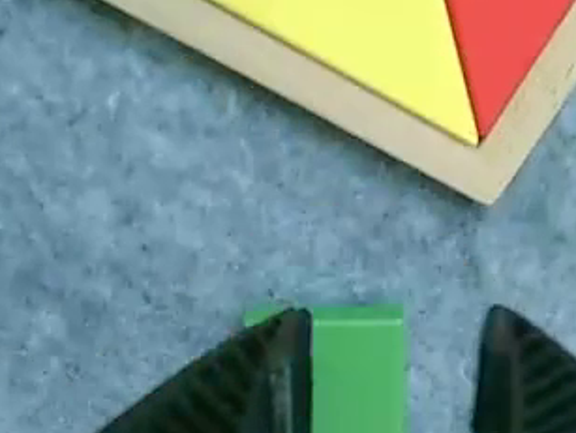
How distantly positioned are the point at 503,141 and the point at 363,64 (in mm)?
32

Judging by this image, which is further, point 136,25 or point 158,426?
point 136,25

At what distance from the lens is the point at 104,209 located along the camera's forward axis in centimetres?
18.4

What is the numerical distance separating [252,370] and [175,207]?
7.8 cm

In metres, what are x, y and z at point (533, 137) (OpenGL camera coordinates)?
(0.049, 0.016, -0.165)

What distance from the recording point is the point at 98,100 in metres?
0.18

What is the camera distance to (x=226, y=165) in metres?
0.18

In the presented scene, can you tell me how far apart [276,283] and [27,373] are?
61 millimetres

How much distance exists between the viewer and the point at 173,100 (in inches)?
6.90

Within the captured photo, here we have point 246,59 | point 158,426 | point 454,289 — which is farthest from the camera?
point 454,289

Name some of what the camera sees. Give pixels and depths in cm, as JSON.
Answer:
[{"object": "green square", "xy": [361, 383], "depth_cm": 18.2}]

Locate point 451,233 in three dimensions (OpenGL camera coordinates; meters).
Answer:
(0.035, -0.004, -0.180)

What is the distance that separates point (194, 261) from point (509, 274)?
0.07 metres

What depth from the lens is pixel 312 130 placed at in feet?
0.57

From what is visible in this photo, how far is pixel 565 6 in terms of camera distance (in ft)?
0.51

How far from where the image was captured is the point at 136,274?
0.19m

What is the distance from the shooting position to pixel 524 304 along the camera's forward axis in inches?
7.26

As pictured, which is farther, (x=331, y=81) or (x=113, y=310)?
(x=113, y=310)
